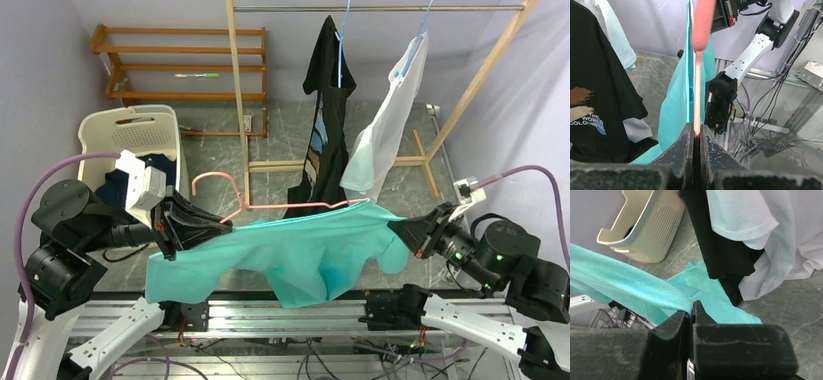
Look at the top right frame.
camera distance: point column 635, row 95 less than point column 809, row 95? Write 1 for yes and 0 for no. 1
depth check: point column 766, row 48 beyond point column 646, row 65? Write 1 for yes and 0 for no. 0
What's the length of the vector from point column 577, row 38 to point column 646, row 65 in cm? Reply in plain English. Best guess: 51.1 cm.
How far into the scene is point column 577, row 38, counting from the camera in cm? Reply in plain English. It's about 35.1 cm away.
